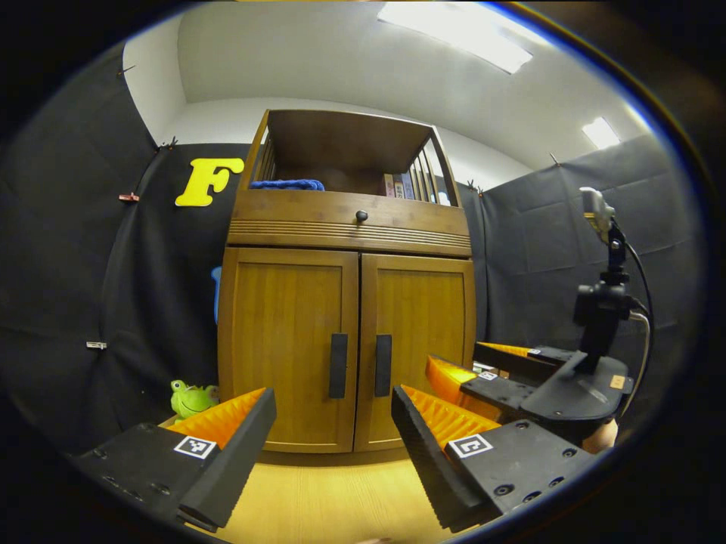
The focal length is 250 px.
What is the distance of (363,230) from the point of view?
526mm

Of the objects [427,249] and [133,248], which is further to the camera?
[133,248]

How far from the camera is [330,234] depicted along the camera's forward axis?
507mm

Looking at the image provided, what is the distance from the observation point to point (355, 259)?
504 mm

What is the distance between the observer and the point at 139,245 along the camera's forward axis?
0.71 meters

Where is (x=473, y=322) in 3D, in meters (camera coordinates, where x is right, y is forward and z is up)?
(0.276, 0.545, -0.138)

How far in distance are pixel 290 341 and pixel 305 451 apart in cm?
31.6

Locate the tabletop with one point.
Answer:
(322,502)

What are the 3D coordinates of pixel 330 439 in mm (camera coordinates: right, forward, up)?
(-58, 420, -429)

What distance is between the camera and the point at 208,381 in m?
0.74

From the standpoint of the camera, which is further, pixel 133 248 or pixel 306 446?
pixel 133 248

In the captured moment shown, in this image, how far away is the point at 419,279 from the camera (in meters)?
0.53

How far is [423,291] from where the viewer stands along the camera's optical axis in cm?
52.8

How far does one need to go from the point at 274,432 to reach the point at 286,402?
0.332 feet

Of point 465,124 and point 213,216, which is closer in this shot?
point 213,216

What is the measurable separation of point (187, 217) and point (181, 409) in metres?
0.88

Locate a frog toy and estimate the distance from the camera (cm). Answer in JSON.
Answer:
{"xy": [191, 397], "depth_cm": 42.2}

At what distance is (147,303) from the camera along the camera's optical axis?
2.275 ft

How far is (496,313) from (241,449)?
1.46m
